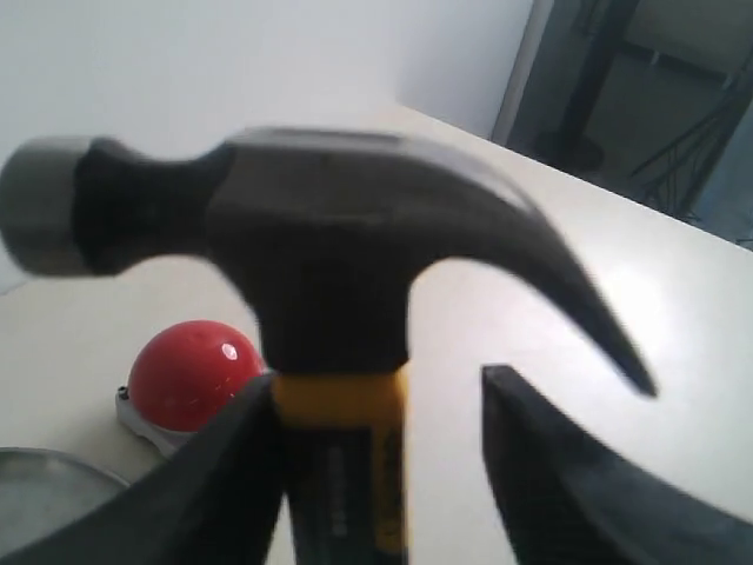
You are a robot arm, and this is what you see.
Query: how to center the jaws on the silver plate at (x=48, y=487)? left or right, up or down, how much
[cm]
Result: left by 20.6 centimeters; down by 19.2 centimeters
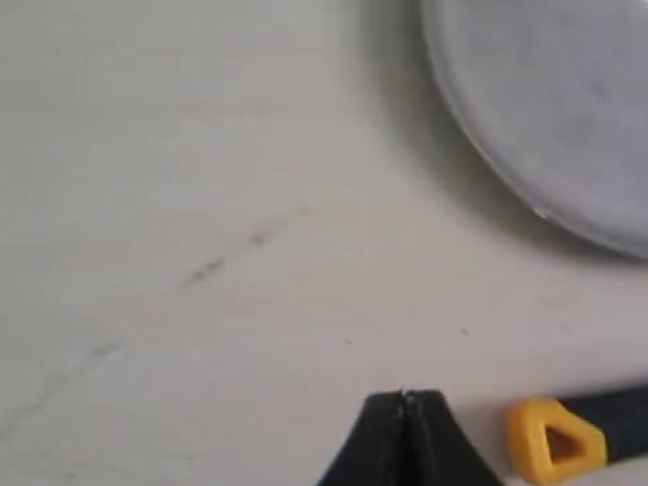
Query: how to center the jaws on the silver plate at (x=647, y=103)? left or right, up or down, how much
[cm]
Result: right by 12.0 centimeters; up by 3.1 centimeters
